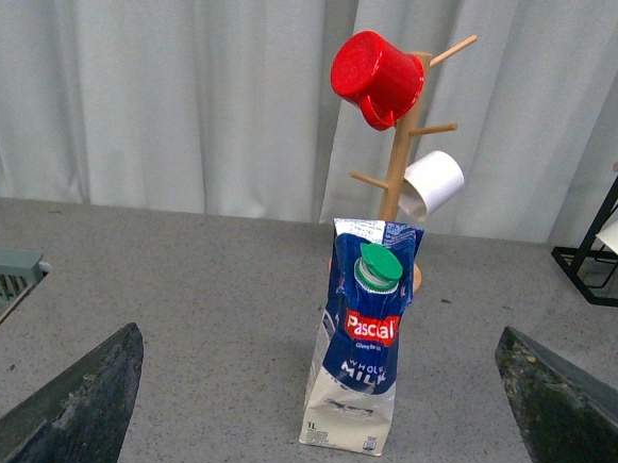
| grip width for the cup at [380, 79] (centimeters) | 6 |
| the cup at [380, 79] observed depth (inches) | 16 |
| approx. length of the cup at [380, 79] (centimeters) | 9 |
